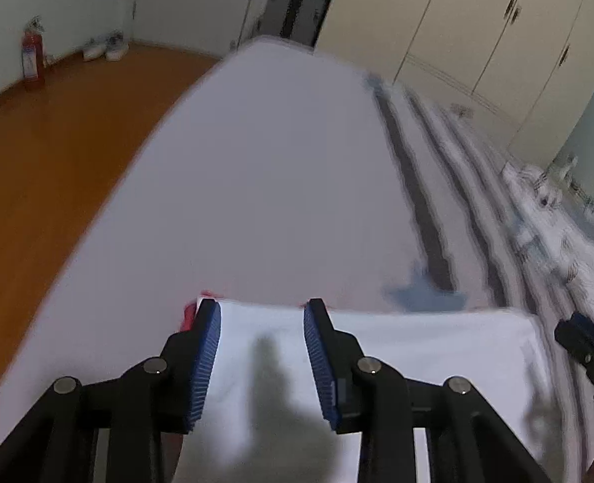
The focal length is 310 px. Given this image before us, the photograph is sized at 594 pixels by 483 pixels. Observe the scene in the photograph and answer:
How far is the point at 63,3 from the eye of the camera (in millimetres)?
818

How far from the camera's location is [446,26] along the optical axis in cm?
99.4

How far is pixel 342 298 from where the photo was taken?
255mm

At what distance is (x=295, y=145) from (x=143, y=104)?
1.112 metres

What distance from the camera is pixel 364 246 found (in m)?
0.304

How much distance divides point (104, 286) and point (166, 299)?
0.048 m

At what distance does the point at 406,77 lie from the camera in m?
1.201

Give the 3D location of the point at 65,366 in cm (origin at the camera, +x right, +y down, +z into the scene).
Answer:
(-14.4, 8.3, 14.2)

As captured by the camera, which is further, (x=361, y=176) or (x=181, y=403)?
(x=361, y=176)

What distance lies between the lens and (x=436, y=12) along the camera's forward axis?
953 millimetres

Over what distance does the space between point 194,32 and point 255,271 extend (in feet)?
6.115

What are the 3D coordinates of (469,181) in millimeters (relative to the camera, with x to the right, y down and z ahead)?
(337, -111, 521)

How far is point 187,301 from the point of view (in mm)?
206

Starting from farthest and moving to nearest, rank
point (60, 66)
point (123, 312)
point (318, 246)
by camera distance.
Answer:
point (60, 66) > point (318, 246) > point (123, 312)

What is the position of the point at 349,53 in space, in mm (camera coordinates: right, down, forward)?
(250, -810, 1148)

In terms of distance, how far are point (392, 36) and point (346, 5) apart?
24.3cm

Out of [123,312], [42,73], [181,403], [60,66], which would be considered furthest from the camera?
[60,66]

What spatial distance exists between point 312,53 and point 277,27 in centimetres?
65.5

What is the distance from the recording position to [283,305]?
0.757 feet

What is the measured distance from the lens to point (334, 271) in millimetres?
271

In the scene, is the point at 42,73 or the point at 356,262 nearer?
the point at 356,262

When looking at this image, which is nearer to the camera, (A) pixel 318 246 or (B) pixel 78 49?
(A) pixel 318 246

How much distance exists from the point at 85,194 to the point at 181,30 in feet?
4.357
